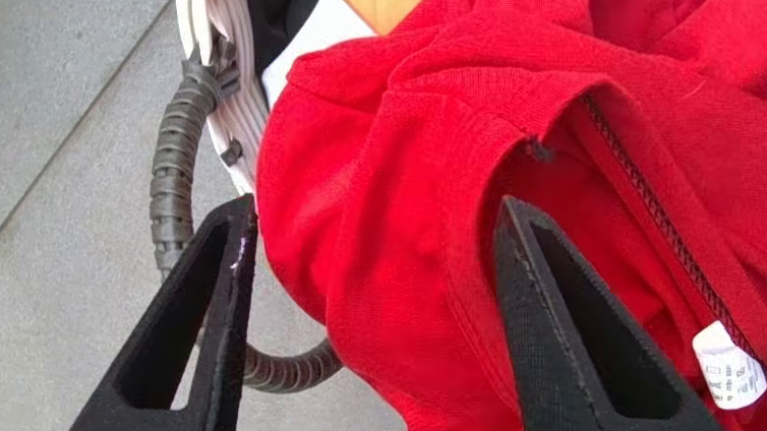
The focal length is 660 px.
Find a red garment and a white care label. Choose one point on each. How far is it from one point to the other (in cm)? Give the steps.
Red garment: at (663, 52), depth: about 18.0 cm
White care label: at (730, 367), depth: about 17.2 cm
Difference across the image: about 8.6 cm
Depth difference = 18.0 - 17.2 = 0.8 cm
Total distance = sqrt(difference across the image^2 + depth difference^2) = sqrt(8.6^2 + 0.8^2) = 8.6 cm
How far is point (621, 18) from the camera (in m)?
0.181
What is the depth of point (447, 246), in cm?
16.0
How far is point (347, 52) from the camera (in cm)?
18.1
